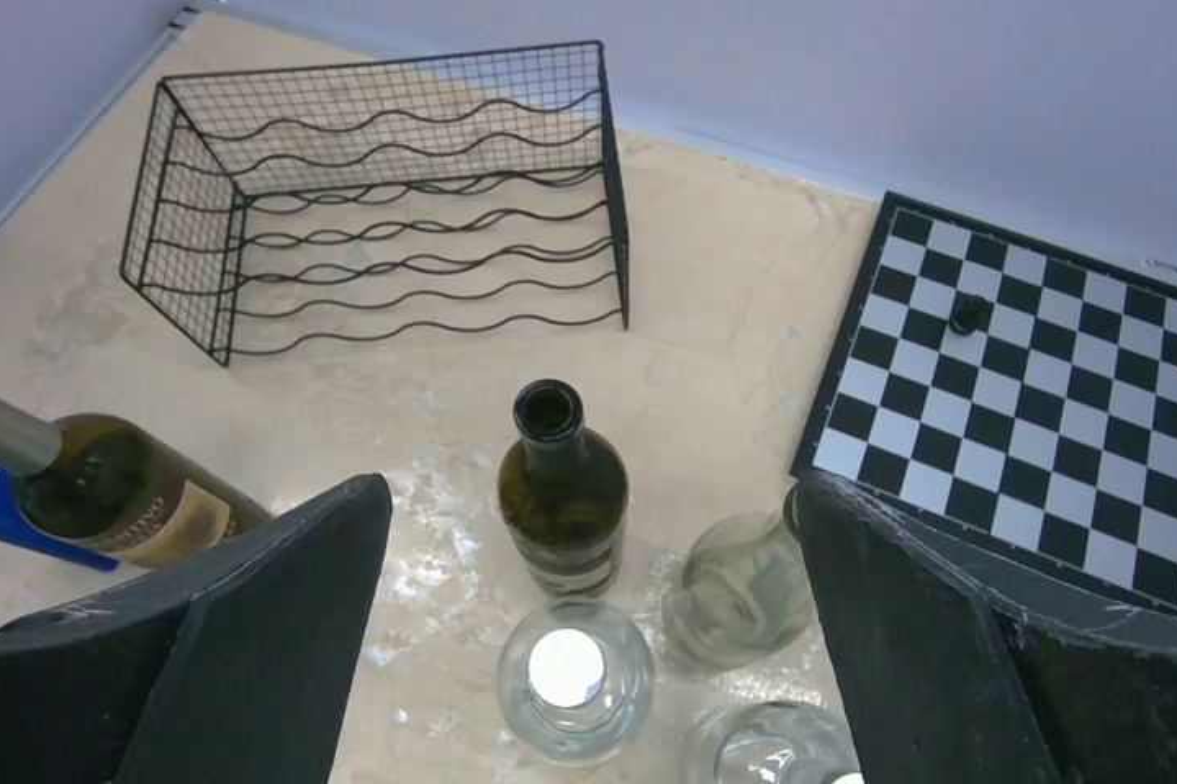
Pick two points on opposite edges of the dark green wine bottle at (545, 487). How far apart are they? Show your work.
True size ≈ 7.0 cm
Edge pixels: (498, 487), (627, 487)
Size in pixels = 627 − 498 = 129 px
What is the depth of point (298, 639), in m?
0.105
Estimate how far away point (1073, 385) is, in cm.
60.5
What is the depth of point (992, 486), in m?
0.568
